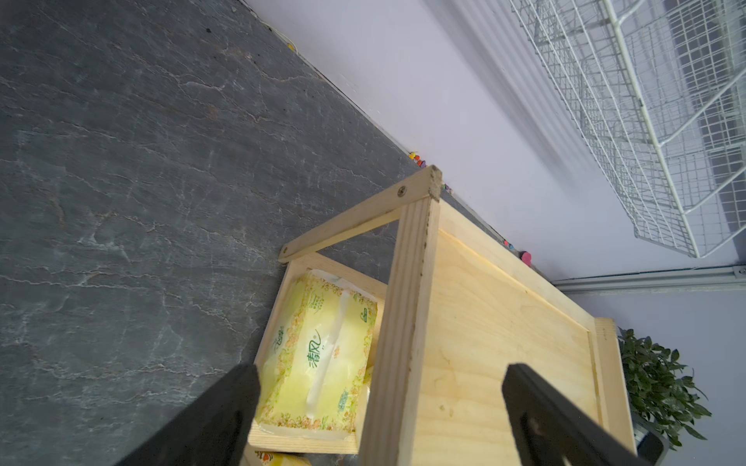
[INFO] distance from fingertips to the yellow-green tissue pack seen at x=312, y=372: 0.175 metres
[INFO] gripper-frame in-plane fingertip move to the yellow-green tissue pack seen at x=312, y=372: left 0.059 metres; down 0.132 metres
